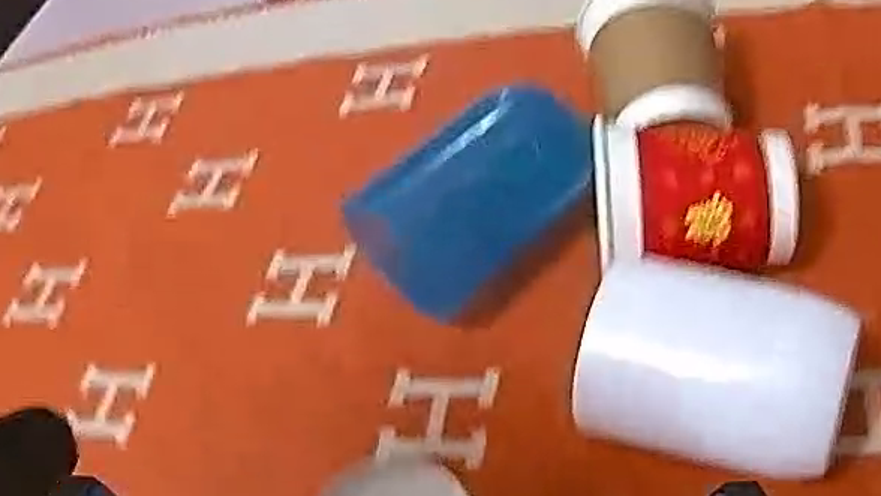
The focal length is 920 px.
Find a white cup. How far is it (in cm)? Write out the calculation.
Location: (713, 367)
Opposite edges: (692, 460), (735, 274)
Apparent size = √((735 - 692)² + (460 - 274)²) = 191 px
Real size ≈ 6.7 cm
Depth = focal length · real size / apparent size = 920 · 6.7 / 191 = 32.3 cm
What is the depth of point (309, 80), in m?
0.581
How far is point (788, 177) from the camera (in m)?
0.341
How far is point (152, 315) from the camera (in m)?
0.484
